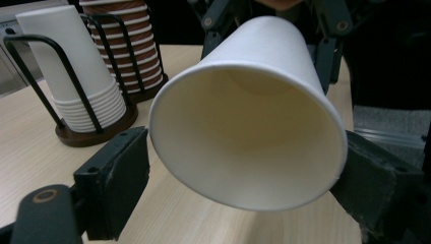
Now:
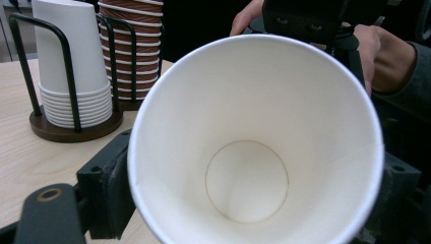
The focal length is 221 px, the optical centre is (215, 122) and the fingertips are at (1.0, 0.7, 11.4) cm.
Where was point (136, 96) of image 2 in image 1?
[144, 85]
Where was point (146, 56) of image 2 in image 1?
[142, 43]
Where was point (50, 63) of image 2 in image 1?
[54, 75]
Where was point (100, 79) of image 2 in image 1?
[104, 78]
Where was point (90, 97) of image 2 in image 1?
[101, 97]
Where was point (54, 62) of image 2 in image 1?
[57, 72]
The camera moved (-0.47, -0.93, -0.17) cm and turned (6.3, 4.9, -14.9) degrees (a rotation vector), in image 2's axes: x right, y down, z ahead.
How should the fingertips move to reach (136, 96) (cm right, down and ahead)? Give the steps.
Match in image 1: (144, 85)
Lens distortion: small
Corrected for the turn = (144, 85) rotated by (-6.3, -4.9, 14.9) degrees = (133, 89)
Disparity in y = 89 − 96 = -7 px, too small to triangulate
Estimated depth ≈ 34.2 cm
Right of the camera = (x − centre x) × depth ÷ focal length = (136 − 215) × 34.2 ÷ 221 = -12.2 cm
Down from the camera = (y − centre y) × depth ÷ focal length = (96 − 122) × 34.2 ÷ 221 = -4.0 cm
From the fingertips = (right, down, depth) − fingertips = (-12.2, -4.0, 34.2) − (1.0, 0.7, 11.4) = (-13.2, -4.7, 22.8) cm
Between the fingers? no
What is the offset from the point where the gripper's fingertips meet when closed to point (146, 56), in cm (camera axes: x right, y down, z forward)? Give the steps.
Match in image 1: (142, 43)
Lens distortion: small
Corrected for the turn = (142, 43) rotated by (-6.3, -4.9, 14.9) degrees = (144, 49)
Disparity in y = 49 − 56 = -7 px, too small to triangulate
Estimated depth ≈ 32.3 cm
Right of the camera = (x − centre x) × depth ÷ focal length = (146 − 215) × 32.3 ÷ 221 = -10.1 cm
Down from the camera = (y − centre y) × depth ÷ focal length = (56 − 122) × 32.3 ÷ 221 = -9.6 cm
From the fingertips = (right, down, depth) − fingertips = (-10.1, -9.6, 32.3) − (1.0, 0.7, 11.4) = (-11.1, -10.3, 20.9) cm
Between the fingers? no
